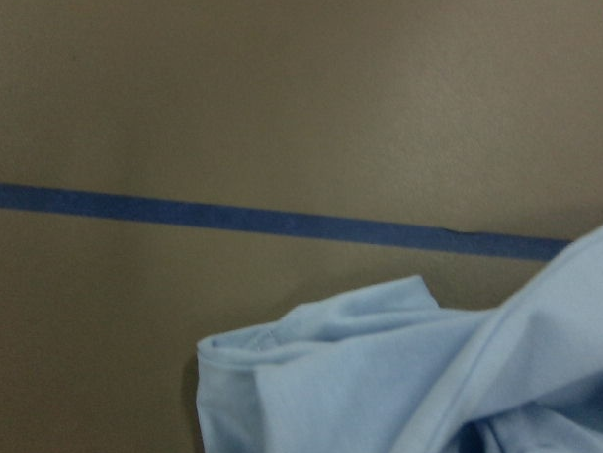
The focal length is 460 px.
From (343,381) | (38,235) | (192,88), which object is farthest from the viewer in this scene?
(192,88)

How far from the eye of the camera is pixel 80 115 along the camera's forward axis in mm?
193

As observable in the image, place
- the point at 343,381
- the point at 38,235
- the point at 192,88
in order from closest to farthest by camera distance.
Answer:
1. the point at 343,381
2. the point at 38,235
3. the point at 192,88

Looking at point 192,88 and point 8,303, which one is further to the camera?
point 192,88

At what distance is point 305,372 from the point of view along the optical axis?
152mm

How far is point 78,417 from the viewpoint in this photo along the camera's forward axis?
0.155 m

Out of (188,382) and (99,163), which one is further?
(99,163)

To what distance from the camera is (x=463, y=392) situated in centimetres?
14.9

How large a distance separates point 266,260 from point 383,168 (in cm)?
6.4

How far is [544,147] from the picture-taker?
0.683ft

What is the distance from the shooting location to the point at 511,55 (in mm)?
224

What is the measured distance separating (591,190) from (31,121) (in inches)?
9.53

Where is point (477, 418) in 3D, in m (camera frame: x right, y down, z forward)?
(0.060, 0.066, 0.157)

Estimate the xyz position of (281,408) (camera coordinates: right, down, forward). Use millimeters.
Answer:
(-7, 59, 148)

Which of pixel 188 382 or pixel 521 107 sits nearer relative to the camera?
pixel 188 382

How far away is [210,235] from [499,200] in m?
0.122

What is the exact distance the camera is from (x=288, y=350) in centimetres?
15.9

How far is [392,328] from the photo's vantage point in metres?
0.164

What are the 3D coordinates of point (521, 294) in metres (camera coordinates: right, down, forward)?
(0.078, 0.024, 0.163)

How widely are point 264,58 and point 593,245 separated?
156mm

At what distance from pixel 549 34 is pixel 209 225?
19.4 cm

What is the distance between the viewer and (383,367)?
0.505ft

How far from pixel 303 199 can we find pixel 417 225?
4.8 cm
